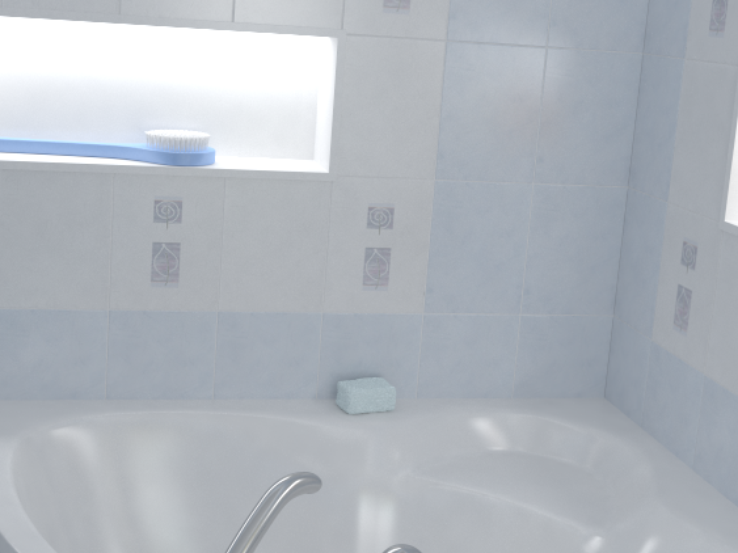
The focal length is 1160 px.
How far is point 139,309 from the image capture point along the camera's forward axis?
2713 millimetres

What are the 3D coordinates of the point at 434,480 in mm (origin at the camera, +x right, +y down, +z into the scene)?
(148, 460, 2672)

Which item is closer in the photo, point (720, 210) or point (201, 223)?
point (720, 210)

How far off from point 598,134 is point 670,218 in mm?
299

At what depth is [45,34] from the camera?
2.69 metres

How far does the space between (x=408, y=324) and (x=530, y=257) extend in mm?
347

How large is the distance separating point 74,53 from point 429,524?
137 centimetres

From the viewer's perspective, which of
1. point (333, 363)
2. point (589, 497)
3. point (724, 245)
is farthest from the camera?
point (333, 363)

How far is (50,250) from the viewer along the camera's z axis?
2631mm

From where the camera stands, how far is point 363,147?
8.98ft

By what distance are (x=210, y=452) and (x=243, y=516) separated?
0.16m

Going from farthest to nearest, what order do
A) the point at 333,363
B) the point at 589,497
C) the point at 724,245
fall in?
the point at 333,363
the point at 589,497
the point at 724,245

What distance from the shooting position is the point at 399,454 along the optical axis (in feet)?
8.91

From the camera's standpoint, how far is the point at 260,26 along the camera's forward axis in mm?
2608

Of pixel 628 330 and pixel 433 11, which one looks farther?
pixel 628 330

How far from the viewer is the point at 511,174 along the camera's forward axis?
2.84m

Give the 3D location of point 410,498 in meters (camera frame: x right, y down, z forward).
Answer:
(0.09, 0.50, 2.67)

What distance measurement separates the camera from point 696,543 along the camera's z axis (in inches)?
90.5

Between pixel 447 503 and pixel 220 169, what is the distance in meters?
0.92

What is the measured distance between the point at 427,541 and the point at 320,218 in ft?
2.55

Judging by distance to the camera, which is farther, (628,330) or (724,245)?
(628,330)

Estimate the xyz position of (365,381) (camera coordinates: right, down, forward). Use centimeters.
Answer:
(-1, 25, 283)

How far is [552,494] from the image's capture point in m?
2.64
